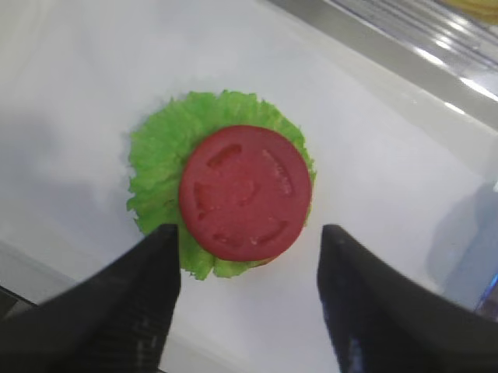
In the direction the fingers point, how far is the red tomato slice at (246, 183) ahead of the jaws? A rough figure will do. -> 0.10 m
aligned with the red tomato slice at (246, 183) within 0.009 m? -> nope
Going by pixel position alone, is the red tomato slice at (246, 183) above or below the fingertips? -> above
